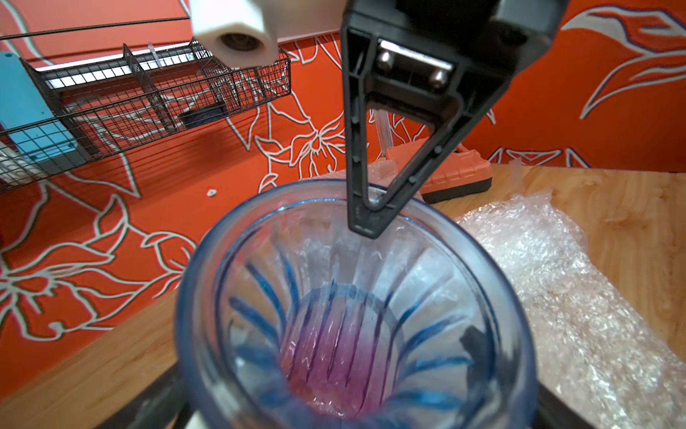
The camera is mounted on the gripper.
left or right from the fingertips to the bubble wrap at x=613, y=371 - Right.
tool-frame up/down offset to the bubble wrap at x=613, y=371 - Down: 4.5 in.
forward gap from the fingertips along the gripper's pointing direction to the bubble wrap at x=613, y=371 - 2.2 in.
